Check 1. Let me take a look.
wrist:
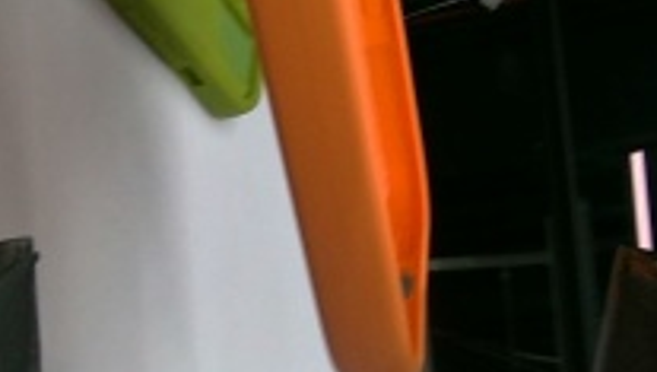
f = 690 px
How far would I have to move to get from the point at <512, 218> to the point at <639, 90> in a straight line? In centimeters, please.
39

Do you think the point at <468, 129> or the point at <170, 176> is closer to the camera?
point at <170, 176>

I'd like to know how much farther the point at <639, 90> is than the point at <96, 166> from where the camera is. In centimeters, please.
146

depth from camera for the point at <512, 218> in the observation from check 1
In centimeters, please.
164

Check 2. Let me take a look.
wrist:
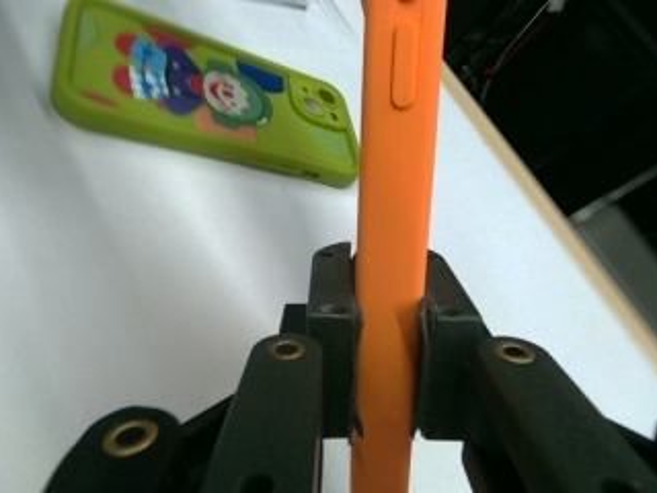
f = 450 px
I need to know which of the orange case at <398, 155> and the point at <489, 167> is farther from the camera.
point at <489, 167>

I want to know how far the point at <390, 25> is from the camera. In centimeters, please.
7

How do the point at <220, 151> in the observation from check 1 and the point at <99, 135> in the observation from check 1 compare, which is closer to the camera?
point at <99, 135> in the observation from check 1

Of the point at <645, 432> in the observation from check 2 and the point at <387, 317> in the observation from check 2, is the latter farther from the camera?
No.

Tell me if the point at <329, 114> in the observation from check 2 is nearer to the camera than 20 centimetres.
No.

